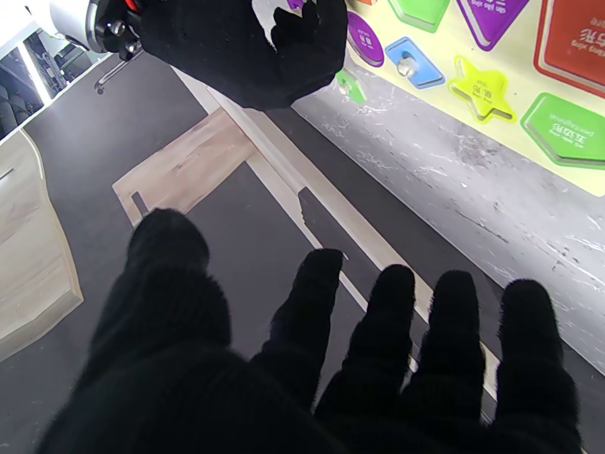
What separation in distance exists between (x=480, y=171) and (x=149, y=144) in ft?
2.545

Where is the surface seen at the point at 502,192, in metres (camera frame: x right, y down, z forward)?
(0.166, -0.029, 0.276)

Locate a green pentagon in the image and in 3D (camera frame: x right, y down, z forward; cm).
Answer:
(572, 132), at (13.8, -4.8, 16.7)

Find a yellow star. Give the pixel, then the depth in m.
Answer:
(481, 91), 0.199 m

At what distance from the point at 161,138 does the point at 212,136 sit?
0.147 m

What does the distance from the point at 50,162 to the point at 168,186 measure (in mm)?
418

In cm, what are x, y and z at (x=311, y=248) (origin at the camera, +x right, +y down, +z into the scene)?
(1.8, 3.7, 61.4)

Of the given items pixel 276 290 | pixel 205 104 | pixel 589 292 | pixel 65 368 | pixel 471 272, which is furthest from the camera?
pixel 205 104

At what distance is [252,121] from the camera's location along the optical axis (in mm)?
758

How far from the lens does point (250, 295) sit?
62.7 centimetres

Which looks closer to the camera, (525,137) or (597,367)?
(525,137)

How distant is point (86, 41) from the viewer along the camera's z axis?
0.732ft

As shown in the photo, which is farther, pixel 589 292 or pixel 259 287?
pixel 259 287

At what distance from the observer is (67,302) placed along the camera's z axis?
0.751 metres

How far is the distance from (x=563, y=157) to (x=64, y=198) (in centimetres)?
100.6

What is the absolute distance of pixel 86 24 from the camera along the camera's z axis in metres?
0.214

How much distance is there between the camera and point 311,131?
69.3 cm

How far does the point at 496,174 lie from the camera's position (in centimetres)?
26.4

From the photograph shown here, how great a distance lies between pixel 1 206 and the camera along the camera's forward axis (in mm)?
939
